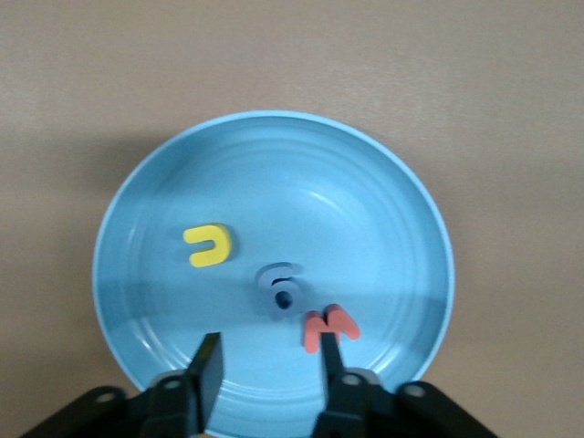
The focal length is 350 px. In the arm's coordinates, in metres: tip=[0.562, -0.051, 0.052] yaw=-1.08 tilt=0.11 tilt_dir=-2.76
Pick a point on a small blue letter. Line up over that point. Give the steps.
Small blue letter: pixel (281, 289)
Spot straight below the gripper: (276, 303)
Offset right in the picture ≈ 0.003 m
Offset up in the picture ≈ 0.008 m
Picture right, in the arm's axes = (cos(yaw), sin(yaw)) = (cos(-1.08), sin(-1.08)) = (0.471, -0.882)
Picture up, in the arm's axes = (-sin(yaw), cos(yaw)) = (0.882, 0.471)
Move = offset right · picture right + offset up · picture up = 0.003 · (0.471, -0.882) + 0.008 · (0.882, 0.471) = (0.008, 0.001) m
New position = tip + move = (0.562, -0.051) + (0.008, 0.001) = (0.570, -0.050) m
Distance to move = √(0.008² + 0.001²) = 0.008 m
Already lined up (within 0.02 m)? 0.008 < 0.02, so yes
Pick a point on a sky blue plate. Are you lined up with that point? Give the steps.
Sky blue plate: pixel (365, 210)
Spot straight below the gripper: (276, 303)
Offset right in the picture ≈ 0.052 m
Offset up in the picture ≈ 0.055 m
Picture right, in the arm's axes = (cos(yaw), sin(yaw)) = (cos(-1.08), sin(-1.08)) = (0.471, -0.882)
Picture up, in the arm's axes = (-sin(yaw), cos(yaw)) = (0.882, 0.471)
Move = offset right · picture right + offset up · picture up = 0.052 · (0.471, -0.882) + 0.055 · (0.882, 0.471) = (0.073, -0.020) m
New position = tip + move = (0.562, -0.051) + (0.073, -0.020) = (0.635, -0.071) m
Distance to move = √(0.073² + (-0.020)²) = 0.076 m
Lined up (within 0.02 m)? 0.076 ≥ 0.02, so no
